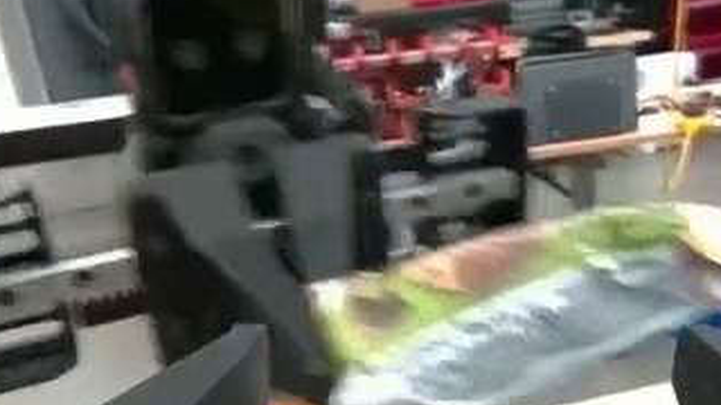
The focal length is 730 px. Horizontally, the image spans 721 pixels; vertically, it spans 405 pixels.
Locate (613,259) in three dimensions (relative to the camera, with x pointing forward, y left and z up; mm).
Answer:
(132, -47, -11)

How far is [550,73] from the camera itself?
84.70 inches

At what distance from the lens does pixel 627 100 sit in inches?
86.65

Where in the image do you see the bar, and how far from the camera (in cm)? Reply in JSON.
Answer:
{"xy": [526, 327], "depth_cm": 13.2}

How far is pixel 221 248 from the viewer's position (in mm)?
181

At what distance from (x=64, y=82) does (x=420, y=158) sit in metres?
5.143

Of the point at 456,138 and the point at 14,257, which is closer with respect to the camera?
the point at 14,257

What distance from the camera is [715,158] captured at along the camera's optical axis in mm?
3977

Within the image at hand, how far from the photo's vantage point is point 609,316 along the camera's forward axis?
0.435 ft

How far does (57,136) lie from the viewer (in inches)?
173.08

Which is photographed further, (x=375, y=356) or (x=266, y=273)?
(x=266, y=273)

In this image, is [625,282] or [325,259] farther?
[325,259]

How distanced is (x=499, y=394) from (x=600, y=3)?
4.911m

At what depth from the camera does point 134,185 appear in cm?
19.6

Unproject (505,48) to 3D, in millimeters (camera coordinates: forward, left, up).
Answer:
(2267, -456, 480)

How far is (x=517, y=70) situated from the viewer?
2188mm

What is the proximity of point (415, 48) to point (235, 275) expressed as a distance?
80.21 inches
